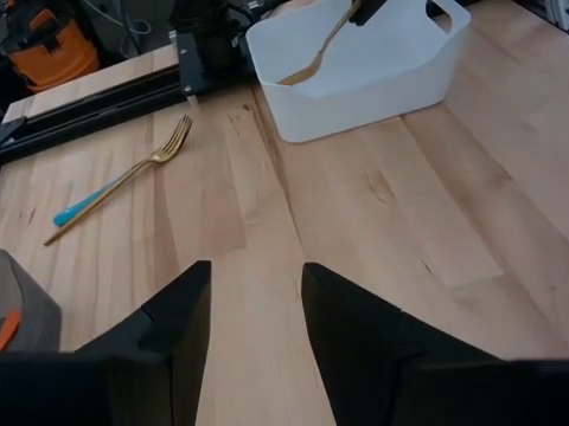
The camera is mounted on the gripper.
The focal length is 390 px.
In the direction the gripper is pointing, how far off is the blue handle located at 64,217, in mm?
325 mm more.
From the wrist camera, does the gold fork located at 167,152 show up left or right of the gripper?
It's left for the gold fork located at 167,152.
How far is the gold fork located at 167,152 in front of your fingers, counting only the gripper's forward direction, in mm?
Approximately 370 mm.
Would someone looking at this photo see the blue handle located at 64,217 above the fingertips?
Yes.
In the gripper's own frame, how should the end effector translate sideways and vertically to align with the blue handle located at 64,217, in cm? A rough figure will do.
Shift 20 cm left and 10 cm down.
